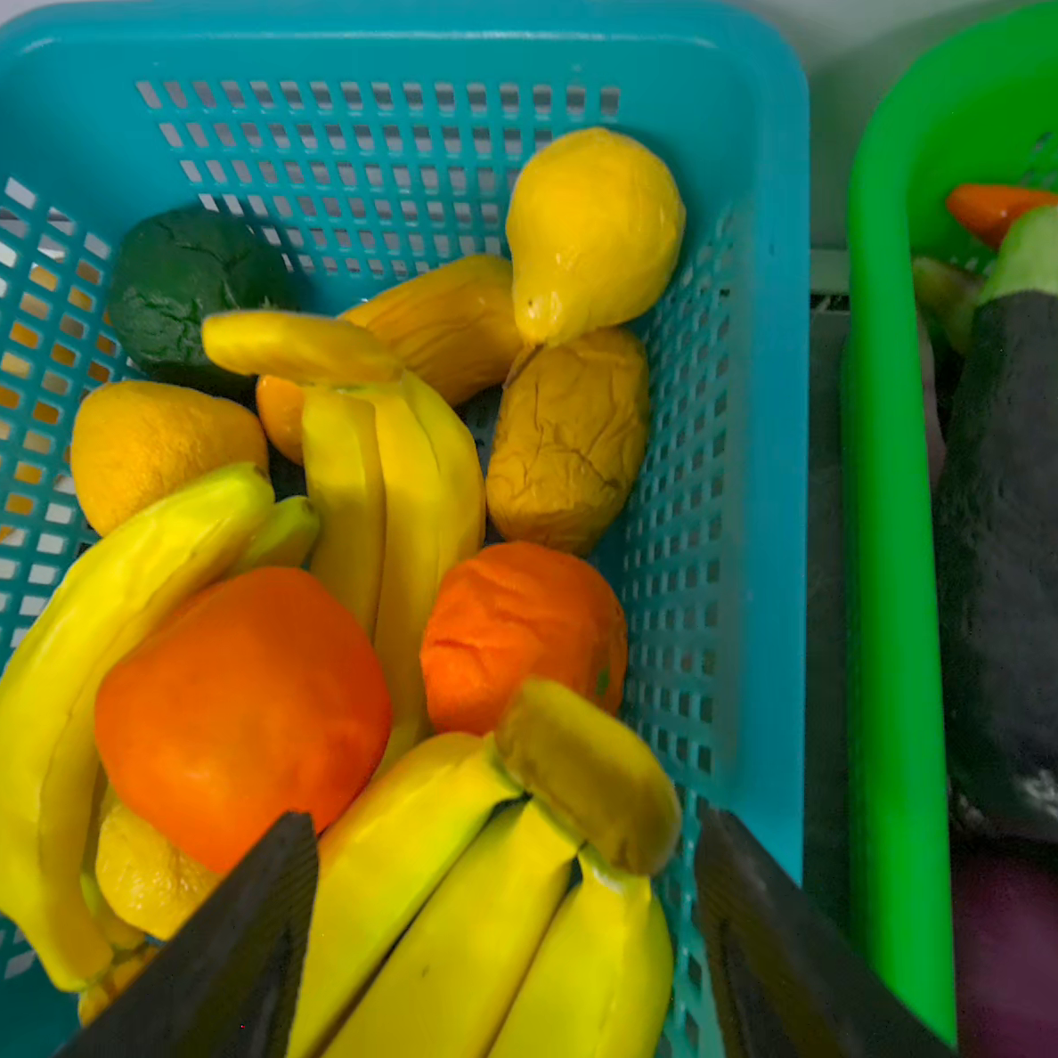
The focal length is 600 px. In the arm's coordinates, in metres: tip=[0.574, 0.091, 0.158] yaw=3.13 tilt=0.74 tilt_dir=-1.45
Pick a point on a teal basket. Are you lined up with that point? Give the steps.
Teal basket: pixel (379, 45)
Spot straight below the gripper: (519, 790)
Error right in the image ≈ -0.039 m
Error up in the image ≈ 0.198 m
Image right, in the arm's axes = (cos(yaw), sin(yaw)) = (cos(3.13), sin(3.13)) = (-1.000, 0.012)
Image up, in the arm's axes = (-sin(yaw), cos(yaw)) = (-0.012, -1.000)
Move = error right × image right + error up × image up = -0.039 × (-1.000, 0.012) + 0.198 × (-0.012, -1.000) = (0.037, -0.198) m
Goal = tip + move = (0.574, 0.091) + (0.037, -0.198) = (0.611, -0.107) m
Length of the move = √(0.037² + (-0.198)²) = 0.201 m
Lined up (within 0.02 m)? 0.201 ≥ 0.02, so no
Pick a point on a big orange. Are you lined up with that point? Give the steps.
Big orange: pixel (241, 712)
Spot straight below the gripper: (519, 790)
Error right in the image ≈ -0.067 m
Error up in the image ≈ 0.016 m
Image right, in the arm's axes = (cos(yaw), sin(yaw)) = (cos(3.13), sin(3.13)) = (-1.000, 0.012)
Image up, in the arm's axes = (-sin(yaw), cos(yaw)) = (-0.012, -1.000)
Move = error right × image right + error up × image up = -0.067 × (-1.000, 0.012) + 0.016 × (-0.012, -1.000) = (0.067, -0.017) m
Goal = tip + move = (0.574, 0.091) + (0.067, -0.017) = (0.641, 0.074) m
Length of the move = √(0.067² + (-0.017)²) = 0.069 m
Lined up (within 0.02 m)? 0.069 ≥ 0.02, so no
